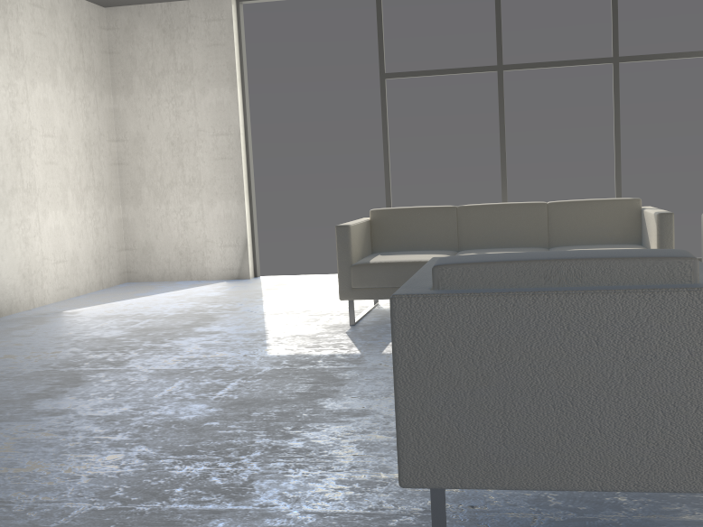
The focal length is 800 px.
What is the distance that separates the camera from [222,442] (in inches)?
106

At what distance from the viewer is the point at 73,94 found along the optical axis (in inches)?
267

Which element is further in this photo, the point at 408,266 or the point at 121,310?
the point at 121,310

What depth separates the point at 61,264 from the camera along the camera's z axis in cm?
656

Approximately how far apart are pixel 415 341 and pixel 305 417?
128 cm

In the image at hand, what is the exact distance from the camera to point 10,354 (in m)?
4.44

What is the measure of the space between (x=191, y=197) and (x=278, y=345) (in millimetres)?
3434

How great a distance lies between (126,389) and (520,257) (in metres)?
2.26

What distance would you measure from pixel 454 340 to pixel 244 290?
16.3 feet

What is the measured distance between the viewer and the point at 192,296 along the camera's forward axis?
6.36 metres

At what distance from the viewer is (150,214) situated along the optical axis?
745 centimetres

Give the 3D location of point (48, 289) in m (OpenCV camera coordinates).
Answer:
(-2.35, 0.20, 6.37)

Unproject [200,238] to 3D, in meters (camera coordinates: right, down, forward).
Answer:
(-1.37, -0.23, 7.37)

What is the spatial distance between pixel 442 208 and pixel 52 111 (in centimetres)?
338

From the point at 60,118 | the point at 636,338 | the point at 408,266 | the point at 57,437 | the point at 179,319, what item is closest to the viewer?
the point at 636,338

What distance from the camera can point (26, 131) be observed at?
6.16m

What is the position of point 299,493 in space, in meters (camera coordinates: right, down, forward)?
(-0.14, 0.63, 2.21)

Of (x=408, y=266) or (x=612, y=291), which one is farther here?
(x=408, y=266)

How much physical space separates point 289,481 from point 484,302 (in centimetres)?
93

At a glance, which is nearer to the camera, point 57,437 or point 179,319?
point 57,437

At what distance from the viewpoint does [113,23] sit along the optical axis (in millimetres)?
7321

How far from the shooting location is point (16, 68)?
6.06 metres

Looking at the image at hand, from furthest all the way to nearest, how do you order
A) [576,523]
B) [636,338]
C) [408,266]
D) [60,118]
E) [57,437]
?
[60,118], [408,266], [57,437], [576,523], [636,338]
